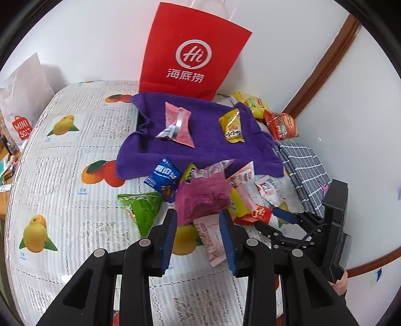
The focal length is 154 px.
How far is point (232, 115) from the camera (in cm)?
34.9
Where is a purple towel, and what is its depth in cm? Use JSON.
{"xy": [205, 140], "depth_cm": 33.9}
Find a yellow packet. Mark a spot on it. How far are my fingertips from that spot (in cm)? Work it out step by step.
Where the fingertips would meet: pixel (197, 214), depth ≈ 13.1 cm
Yellow packet: pixel (232, 125), depth ≈ 35.1 cm
Forward = object depth - fingertip depth = 35.1 - 13.1 = 22.0 cm
Right of the fingertips ≈ 8.3 cm
Down from the fingertips ≈ -15.2 cm
Straight-line distance = √(forward² + right² + down²) = √(22.0² + 8.3² + (-15.2)²) = 28.0 cm
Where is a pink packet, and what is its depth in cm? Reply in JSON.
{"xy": [178, 123], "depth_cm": 27.4}
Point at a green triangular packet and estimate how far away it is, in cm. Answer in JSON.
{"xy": [141, 208], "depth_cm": 17.5}
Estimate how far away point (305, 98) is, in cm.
54.4
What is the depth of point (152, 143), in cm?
28.4
